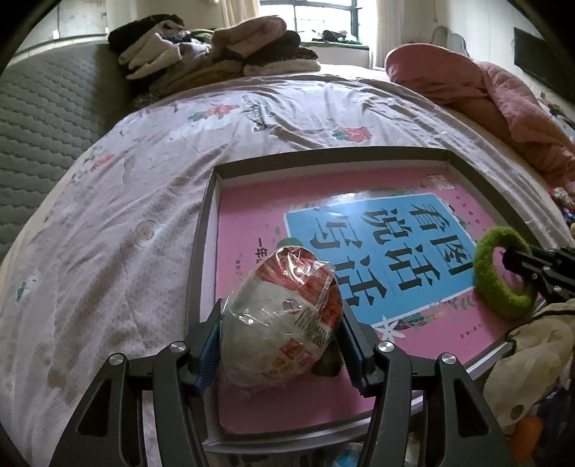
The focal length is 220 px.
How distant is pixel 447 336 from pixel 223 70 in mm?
1211

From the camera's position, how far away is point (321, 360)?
0.360ft

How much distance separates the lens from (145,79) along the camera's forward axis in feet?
2.332

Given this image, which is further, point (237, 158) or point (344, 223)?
point (237, 158)

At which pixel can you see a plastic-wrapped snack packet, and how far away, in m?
[284,320], 0.078 m

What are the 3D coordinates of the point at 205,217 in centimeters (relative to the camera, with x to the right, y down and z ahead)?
(-6.1, -2.2, 16.3)

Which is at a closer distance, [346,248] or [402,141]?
[346,248]

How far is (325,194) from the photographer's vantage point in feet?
0.669

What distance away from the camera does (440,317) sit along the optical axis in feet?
0.382

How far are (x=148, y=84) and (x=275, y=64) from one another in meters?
0.651

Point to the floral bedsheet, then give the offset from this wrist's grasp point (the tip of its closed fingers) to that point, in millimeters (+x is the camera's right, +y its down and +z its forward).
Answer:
[119, 223], offset (-185, -61, 68)

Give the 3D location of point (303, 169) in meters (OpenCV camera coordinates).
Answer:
(0.021, -0.079, 0.221)

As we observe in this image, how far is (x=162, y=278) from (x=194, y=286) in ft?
0.181

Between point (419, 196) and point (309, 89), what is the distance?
46.2cm

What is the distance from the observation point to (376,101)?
0.414 metres

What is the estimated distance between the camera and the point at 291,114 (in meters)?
0.355

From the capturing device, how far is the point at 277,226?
0.182m

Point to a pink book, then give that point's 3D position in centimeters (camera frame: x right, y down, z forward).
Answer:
[252, 208], at (-2.9, -3.4, 19.8)

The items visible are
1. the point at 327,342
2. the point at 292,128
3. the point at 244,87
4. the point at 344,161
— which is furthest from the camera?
the point at 244,87

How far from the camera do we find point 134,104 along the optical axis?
750 millimetres

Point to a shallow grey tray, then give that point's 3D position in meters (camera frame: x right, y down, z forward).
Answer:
(201,230), at (-0.059, -0.011, 0.152)
